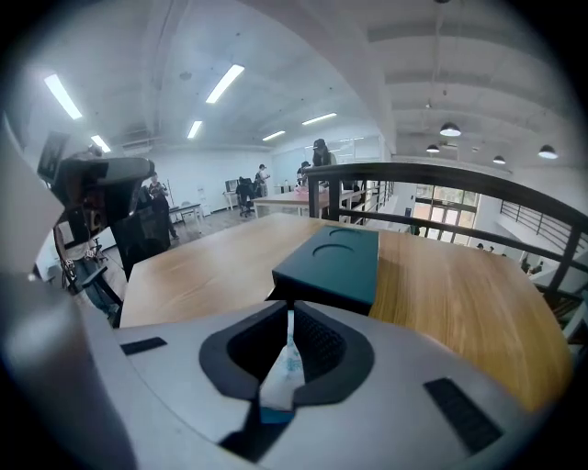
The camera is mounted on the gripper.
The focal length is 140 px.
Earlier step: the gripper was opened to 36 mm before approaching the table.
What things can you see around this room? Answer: I can see a wooden table with a dark teal box on it, a black railing, people in the background, desks, an office chair and ceiling lights.
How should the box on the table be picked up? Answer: Grip it gently by opposite sides.
What is the distance between the camera and point (x=331, y=192)? Answer in a sentence. Answer: The distance from the camera to point (x=331, y=192) is 0.75 m.
Work out whether point (x=332, y=111) or point (x=202, y=199) is the more distant one. Answer in a sentence. Answer: In this photo, of point (x=332, y=111) and point (x=202, y=199), the more distant one is point (x=202, y=199).
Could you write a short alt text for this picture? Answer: A fisheye view past a gripper toward a wooden table in a bright, white-walled workspace.
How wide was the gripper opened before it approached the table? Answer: 36 mm
What's the camera's distance to the point at (x=335, y=261)? Answer in a sentence. Answer: Judging by eye, the point at (x=335, y=261) is 0.23 m from the camera.
